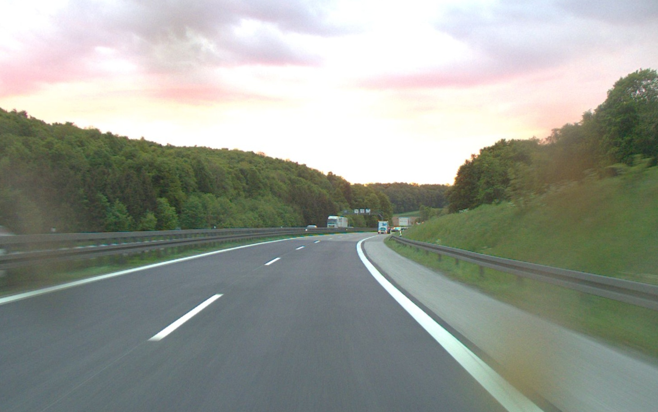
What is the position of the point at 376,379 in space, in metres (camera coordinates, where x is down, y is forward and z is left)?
(1.66, 7.27, -0.48)

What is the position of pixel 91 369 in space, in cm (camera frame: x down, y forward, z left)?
(164, 761, 250)

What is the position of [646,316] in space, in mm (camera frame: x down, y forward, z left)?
(1441, 9855, -4344)

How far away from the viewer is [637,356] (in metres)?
8.62

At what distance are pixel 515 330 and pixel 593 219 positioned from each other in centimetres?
1540

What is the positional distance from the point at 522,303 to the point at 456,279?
22.0ft

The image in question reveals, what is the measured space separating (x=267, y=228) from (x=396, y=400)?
62.6 meters

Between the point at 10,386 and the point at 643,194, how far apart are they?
866 inches

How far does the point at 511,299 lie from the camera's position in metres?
14.9

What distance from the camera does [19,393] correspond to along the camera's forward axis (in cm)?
653

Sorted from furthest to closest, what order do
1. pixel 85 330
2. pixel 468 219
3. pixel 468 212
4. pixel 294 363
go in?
pixel 468 212 → pixel 468 219 → pixel 85 330 → pixel 294 363

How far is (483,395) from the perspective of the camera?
6.68m

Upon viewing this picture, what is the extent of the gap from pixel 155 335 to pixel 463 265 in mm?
14592

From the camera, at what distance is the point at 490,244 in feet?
111

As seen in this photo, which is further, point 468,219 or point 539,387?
point 468,219

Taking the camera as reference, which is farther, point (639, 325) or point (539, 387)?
point (639, 325)

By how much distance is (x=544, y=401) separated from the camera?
6349 mm

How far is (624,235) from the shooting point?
20.5 metres

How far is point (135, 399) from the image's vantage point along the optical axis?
6.33 m

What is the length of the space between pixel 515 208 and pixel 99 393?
3162 centimetres

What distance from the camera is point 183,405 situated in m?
6.10

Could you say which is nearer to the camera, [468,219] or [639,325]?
[639,325]

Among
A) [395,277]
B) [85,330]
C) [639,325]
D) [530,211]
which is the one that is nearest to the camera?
[639,325]
